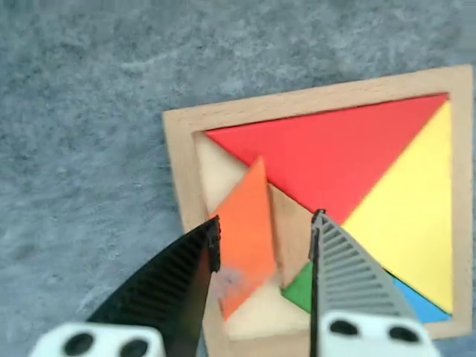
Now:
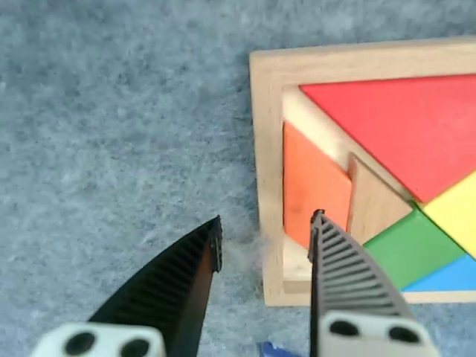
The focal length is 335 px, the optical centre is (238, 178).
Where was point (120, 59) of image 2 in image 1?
[61, 126]
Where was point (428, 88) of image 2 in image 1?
[306, 124]
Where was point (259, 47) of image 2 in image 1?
[172, 108]
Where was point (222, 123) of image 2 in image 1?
[149, 173]
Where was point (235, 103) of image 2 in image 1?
[158, 155]
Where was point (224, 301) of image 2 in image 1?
out of view
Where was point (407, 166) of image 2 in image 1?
[311, 194]
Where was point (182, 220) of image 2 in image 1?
[121, 278]
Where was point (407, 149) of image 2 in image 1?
[306, 178]
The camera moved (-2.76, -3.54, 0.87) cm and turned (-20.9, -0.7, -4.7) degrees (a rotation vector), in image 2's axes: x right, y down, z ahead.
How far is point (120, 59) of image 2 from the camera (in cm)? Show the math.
Match in image 1: (61, 126)
Lens distortion: small
Corrected for the turn = (61, 126) rotated by (20.9, 0.7, 4.7) degrees = (52, -30)
Disparity in y = -30 - 59 = -89 px
Pixels from centre = -30 - 178 = -208 px
Depth = (focal length * move down - pixels from centre * move ahead) / disparity = (335 * (-3.54) - (-208) * 0.87) / (-89) = (-1185.9 - (-180.96)) / (-89) = -1004.94 / (-89) = 11.3 cm
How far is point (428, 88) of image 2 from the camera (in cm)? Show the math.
Match in image 1: (306, 124)
Lens distortion: small
Corrected for the turn = (306, 124) rotated by (20.9, 0.7, 4.7) degrees = (330, -9)
Disparity in x = 330 - 428 = -98 px
Pixels from centre = 330 - 238 = 92 px
Depth = (focal length * move right - pixels from centre * move ahead) / disparity = (335 * (-2.76) - 92 * 0.87) / (-98) = (-924.6 - 80.04) / (-98) = -1004.64 / (-98) = 10.3 cm
